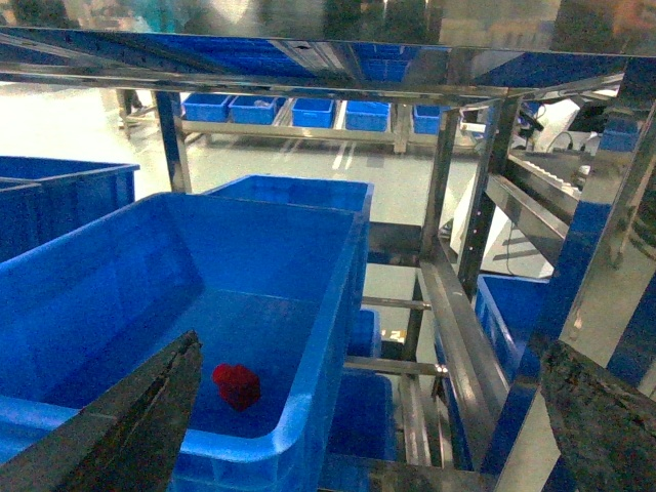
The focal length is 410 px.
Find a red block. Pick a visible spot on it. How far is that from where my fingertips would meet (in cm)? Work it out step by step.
Where the fingertips would meet: pixel (371, 349), depth ≈ 10.1 cm
Red block: pixel (238, 383), depth ≈ 44.8 cm
Forward = object depth - fingertip depth = 44.8 - 10.1 = 34.7 cm
Right of the fingertips ≈ -11.4 cm
Down from the fingertips ≈ 11.7 cm
Distance = sqrt(forward^2 + right^2 + down^2) = sqrt(34.7^2 + (-11.4)^2 + 11.7^2) = 38.4 cm
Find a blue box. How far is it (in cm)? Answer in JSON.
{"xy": [85, 337], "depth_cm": 50.2}
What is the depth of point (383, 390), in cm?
91.1
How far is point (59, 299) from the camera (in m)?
0.454
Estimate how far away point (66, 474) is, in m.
0.060
